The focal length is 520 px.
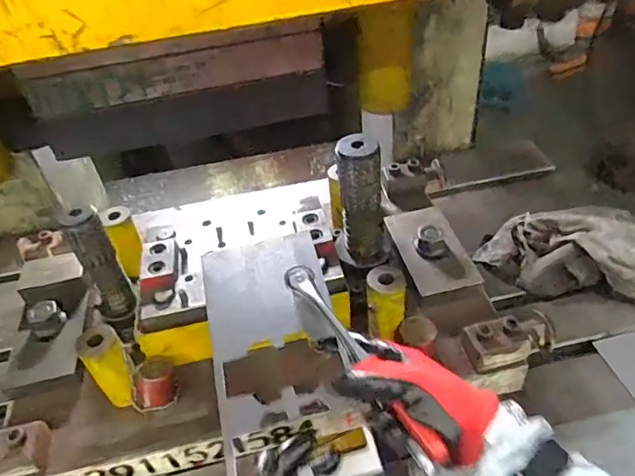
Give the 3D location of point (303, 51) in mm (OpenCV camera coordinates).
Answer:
(-11, -139, 386)

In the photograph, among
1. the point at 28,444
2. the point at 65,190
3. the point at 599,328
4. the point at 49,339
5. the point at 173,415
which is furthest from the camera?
the point at 65,190

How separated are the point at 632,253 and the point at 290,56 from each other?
61.5 centimetres

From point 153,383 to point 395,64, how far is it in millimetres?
404

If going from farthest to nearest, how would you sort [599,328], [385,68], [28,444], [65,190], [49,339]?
[65,190] → [599,328] → [49,339] → [28,444] → [385,68]

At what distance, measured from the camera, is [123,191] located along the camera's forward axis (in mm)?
1420

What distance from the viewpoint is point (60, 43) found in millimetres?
142

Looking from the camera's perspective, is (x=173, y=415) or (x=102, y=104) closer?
(x=102, y=104)

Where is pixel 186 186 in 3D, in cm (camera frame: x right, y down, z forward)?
(-36.3, -14.4, 143.2)

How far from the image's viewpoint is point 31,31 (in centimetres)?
13.8

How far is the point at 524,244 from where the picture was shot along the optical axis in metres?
0.830

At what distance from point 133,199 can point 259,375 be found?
96.0 cm

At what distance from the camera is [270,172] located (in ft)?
4.772

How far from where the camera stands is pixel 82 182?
44.95 inches

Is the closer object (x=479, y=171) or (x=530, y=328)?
(x=530, y=328)

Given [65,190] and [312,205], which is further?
[65,190]

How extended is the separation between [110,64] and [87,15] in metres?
0.246

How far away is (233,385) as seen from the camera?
0.554 metres

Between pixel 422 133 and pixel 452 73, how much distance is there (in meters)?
0.130

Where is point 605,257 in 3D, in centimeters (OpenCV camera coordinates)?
(42.4, 2.8, 75.7)

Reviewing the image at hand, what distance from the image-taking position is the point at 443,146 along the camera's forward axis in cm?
107.5

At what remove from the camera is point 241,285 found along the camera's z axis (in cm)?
52.4
